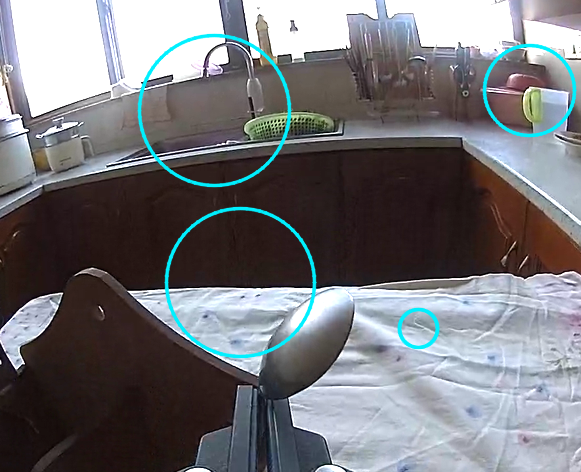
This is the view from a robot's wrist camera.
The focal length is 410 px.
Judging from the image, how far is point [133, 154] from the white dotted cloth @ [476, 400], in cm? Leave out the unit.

146.6

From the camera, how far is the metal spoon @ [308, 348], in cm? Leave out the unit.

10.4

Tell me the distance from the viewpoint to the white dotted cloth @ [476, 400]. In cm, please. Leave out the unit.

27.6

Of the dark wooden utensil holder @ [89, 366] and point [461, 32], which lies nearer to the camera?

dark wooden utensil holder @ [89, 366]

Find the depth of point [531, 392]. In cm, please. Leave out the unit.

27.1

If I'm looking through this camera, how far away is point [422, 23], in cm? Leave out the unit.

156.4

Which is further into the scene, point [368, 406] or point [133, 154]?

point [133, 154]

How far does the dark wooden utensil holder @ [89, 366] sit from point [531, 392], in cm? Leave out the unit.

31.8

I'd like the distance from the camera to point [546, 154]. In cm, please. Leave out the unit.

81.5

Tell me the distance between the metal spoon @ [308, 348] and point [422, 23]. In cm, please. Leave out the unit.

186.2

